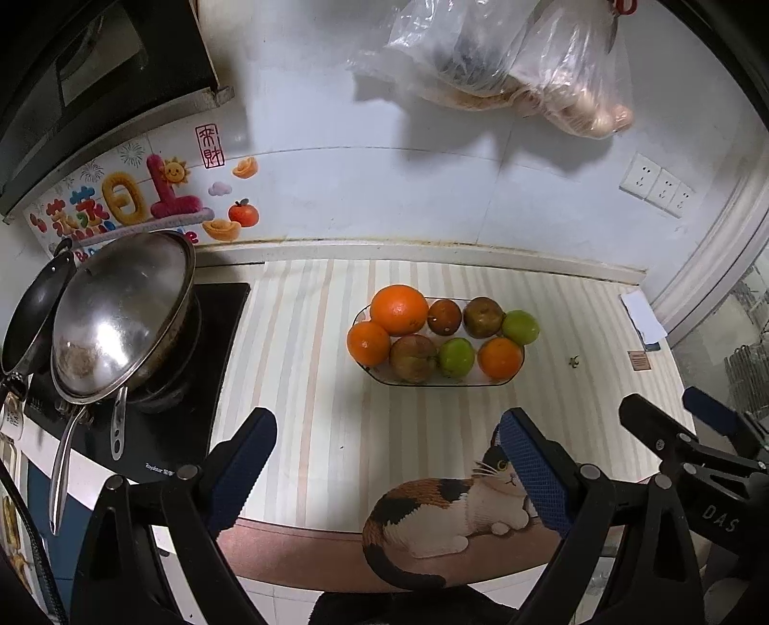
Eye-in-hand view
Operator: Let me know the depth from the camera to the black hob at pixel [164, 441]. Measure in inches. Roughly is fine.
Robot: About 13 in
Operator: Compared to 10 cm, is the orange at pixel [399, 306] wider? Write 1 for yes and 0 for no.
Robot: 0
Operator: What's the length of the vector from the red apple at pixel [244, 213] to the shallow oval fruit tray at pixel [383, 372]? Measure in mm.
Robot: About 380 mm
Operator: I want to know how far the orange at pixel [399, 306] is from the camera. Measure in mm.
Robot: About 418 mm
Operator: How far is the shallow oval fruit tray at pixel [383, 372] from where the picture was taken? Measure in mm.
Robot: About 414 mm
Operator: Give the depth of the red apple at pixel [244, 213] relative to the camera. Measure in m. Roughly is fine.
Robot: About 0.47 m
